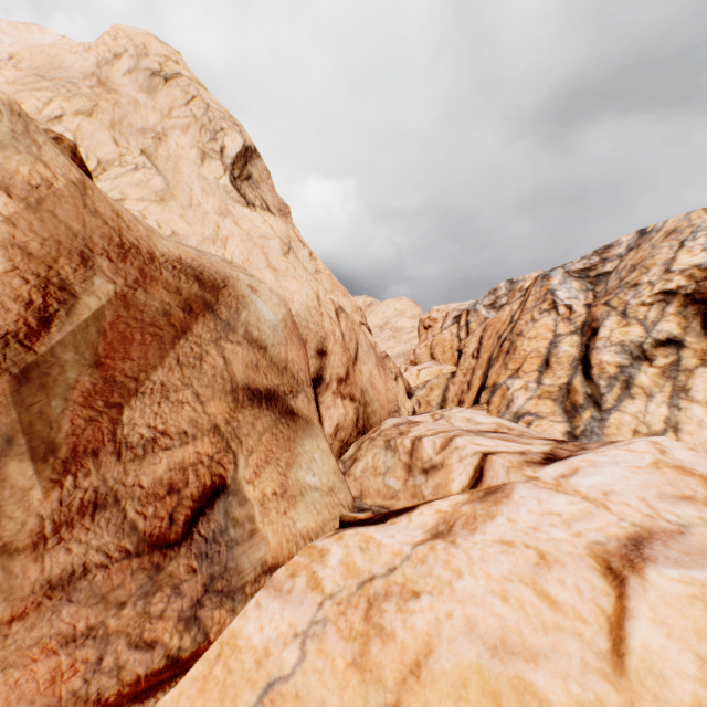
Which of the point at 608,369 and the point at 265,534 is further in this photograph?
the point at 608,369

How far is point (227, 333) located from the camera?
585 cm

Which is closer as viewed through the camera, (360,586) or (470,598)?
(470,598)

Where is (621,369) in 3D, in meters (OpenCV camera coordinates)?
(10.05, 0.60, 13.27)

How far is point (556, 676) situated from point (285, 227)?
12.4m

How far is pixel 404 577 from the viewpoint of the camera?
152 inches

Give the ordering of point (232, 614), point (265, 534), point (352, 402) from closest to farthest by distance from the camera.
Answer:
point (232, 614) → point (265, 534) → point (352, 402)

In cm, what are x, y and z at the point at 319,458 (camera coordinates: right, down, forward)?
(-63, 198, 664)

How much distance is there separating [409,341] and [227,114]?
35556 mm

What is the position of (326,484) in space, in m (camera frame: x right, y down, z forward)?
(-0.48, 2.34, 6.32)

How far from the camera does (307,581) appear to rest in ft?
14.6

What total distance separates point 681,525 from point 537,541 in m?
1.39

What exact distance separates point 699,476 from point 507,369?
14424 mm

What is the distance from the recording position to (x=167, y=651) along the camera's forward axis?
3.72 metres

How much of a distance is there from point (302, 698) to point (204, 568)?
5.34ft

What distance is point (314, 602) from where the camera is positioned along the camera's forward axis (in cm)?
414

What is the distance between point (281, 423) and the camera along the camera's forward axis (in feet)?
20.5

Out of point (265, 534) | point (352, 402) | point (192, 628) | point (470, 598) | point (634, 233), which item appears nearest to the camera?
point (470, 598)

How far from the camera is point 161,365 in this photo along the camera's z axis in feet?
15.7

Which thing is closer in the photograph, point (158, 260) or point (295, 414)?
point (158, 260)

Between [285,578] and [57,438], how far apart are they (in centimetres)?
314

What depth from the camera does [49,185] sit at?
3670 millimetres

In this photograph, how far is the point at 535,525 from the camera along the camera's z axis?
3746 mm
